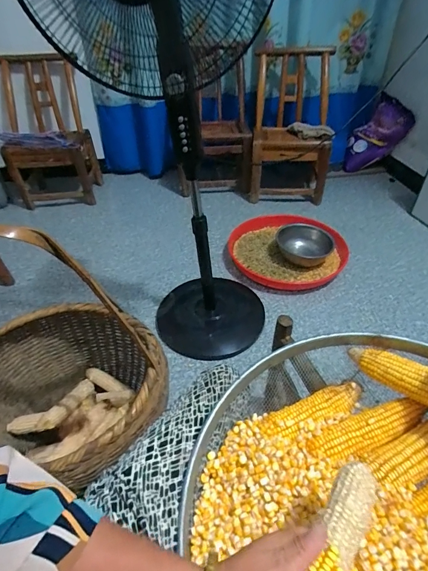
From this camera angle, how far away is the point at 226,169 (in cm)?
185.5

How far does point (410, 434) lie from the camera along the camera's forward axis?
1.544 feet

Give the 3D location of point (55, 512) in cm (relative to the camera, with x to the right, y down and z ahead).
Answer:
(-12.4, 17.8, 26.3)

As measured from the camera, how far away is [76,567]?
9.76 inches

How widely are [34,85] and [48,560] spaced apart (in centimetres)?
171.2

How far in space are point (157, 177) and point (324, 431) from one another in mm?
1611

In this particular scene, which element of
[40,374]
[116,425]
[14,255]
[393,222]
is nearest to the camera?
[116,425]

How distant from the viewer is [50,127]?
1.635 meters

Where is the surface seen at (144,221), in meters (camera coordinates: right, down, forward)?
(-0.313, -0.291, 1.516)

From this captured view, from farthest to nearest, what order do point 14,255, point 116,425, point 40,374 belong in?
point 14,255
point 40,374
point 116,425

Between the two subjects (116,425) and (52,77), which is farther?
(52,77)

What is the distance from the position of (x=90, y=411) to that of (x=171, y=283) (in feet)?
1.907

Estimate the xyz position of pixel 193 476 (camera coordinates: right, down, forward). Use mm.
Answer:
(-26, 250, 437)

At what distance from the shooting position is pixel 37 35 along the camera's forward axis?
3.932ft

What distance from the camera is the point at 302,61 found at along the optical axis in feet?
4.882

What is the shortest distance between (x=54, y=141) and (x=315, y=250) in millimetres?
1193

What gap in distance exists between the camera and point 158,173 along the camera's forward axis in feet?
5.947

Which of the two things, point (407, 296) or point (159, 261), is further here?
point (159, 261)

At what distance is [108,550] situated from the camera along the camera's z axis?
257 millimetres

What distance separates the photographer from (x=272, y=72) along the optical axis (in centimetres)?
154.3

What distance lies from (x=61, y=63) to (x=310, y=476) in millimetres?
1659

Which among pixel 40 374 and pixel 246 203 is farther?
pixel 246 203

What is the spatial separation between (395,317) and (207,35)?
96.3 cm
